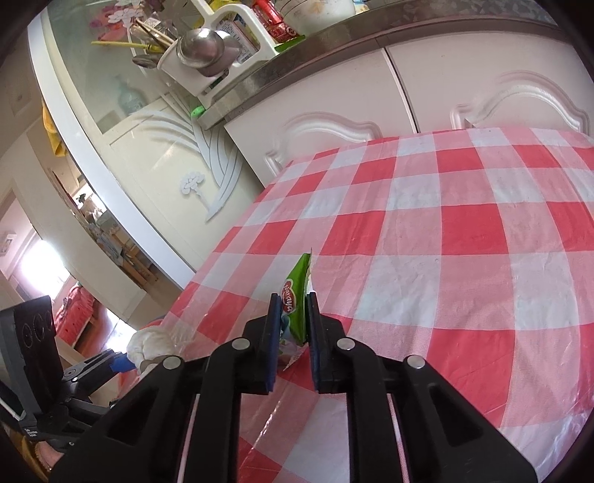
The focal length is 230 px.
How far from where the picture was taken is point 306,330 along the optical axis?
0.336 feet

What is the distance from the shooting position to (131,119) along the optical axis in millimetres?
388

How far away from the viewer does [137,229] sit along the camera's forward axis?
0.403 m

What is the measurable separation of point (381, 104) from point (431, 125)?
85 millimetres

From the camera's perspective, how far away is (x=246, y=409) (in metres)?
0.130

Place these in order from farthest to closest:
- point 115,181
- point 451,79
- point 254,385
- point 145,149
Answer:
point 145,149 > point 115,181 > point 451,79 > point 254,385

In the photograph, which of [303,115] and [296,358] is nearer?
[296,358]

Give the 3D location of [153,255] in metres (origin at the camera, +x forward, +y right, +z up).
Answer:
(0.434, -0.310, -0.030)

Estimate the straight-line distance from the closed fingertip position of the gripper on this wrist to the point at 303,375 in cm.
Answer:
5.3

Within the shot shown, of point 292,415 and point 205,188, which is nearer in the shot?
point 292,415

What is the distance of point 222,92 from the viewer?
0.389 meters

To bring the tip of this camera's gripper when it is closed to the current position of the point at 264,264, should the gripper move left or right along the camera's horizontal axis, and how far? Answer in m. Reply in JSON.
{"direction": "left", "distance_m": 0.033}

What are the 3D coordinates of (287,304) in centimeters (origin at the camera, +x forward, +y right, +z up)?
(11.4, -0.3, -3.2)

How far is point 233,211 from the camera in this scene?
625mm

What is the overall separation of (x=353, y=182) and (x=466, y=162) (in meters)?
0.145

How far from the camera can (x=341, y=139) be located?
37.5 centimetres

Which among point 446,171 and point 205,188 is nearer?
point 446,171

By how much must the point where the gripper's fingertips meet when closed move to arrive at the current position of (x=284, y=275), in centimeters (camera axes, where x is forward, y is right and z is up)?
(8.9, -1.0, 0.5)

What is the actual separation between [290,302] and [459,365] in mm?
103

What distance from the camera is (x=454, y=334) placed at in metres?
0.100

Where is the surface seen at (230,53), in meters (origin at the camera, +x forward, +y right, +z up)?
(0.303, -0.118, 0.352)

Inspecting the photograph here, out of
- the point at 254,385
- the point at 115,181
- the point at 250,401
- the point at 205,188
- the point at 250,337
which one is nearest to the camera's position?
the point at 254,385

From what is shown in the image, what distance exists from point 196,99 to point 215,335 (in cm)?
58.7

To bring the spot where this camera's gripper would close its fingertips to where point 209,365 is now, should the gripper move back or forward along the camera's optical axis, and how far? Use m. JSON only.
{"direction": "back", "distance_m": 0.065}

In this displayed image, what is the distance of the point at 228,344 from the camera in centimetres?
7.9

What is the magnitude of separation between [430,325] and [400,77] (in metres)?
0.323

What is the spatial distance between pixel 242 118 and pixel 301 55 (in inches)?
8.52
